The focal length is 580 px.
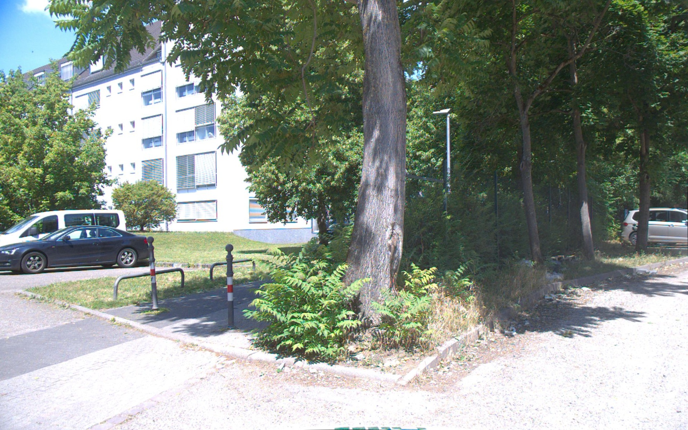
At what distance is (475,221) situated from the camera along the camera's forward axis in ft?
32.4

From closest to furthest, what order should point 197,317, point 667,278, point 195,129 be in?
point 197,317
point 667,278
point 195,129

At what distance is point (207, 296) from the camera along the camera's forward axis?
10.5m

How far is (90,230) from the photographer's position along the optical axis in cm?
1798

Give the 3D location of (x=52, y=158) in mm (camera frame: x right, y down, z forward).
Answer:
(-13351, -2274, 26001)

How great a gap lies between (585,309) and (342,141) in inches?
175

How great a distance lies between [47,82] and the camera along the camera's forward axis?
31.0 m

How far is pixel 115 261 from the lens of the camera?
18410 mm

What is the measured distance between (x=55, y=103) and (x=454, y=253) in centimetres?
2447

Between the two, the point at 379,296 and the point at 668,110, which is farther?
the point at 668,110

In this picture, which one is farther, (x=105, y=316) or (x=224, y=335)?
(x=105, y=316)

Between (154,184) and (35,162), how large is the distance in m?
9.71

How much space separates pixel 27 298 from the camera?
10921 millimetres

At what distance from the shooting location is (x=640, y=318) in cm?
793

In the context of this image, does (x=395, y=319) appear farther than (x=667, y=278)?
No

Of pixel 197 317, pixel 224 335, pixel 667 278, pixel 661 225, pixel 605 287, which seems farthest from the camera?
pixel 661 225

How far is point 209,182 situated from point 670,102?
28756mm

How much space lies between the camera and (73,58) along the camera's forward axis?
7769mm

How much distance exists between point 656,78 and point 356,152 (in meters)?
10.7

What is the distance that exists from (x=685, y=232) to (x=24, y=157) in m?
29.2

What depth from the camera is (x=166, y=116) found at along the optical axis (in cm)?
4171

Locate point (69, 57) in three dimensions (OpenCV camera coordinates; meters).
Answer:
(-3.46, -1.81, 7.15)

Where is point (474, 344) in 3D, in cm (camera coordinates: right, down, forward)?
(133, 136, 619)
